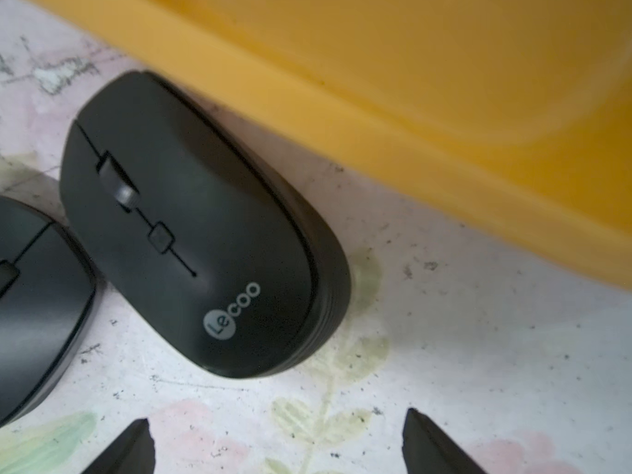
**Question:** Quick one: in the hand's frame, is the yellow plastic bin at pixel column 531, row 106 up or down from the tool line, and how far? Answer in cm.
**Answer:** Up 8.5 cm

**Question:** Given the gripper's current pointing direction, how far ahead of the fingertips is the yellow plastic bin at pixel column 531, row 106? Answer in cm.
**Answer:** Around 3.2 cm

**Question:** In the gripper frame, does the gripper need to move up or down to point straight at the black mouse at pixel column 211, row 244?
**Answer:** Up

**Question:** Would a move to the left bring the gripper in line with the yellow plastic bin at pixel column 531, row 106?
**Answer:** Nope

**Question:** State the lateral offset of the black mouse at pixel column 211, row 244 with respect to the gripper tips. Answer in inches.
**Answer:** Left 0.7 in

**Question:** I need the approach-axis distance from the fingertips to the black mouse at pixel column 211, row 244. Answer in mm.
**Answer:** Around 16 mm

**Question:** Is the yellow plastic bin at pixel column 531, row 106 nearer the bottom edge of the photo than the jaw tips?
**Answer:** Nope

